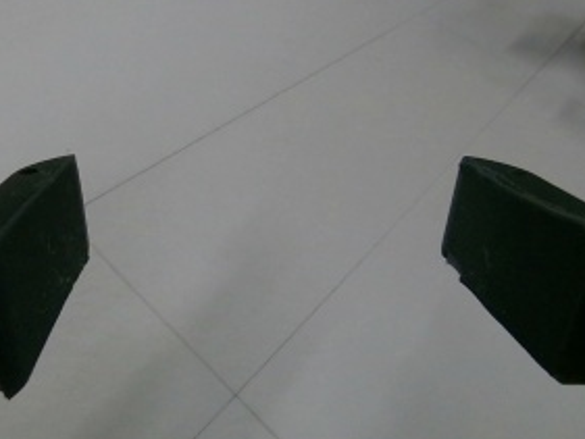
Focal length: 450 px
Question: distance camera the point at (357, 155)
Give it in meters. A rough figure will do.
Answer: approx. 0.23 m

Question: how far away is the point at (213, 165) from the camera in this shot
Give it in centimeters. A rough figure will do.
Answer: approx. 20 cm

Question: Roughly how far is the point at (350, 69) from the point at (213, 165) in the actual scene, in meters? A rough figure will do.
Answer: approx. 0.13 m

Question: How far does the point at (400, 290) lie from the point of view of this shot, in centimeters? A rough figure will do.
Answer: approx. 19 cm

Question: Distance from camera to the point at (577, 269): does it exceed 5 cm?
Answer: yep

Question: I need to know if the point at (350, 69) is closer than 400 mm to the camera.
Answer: yep

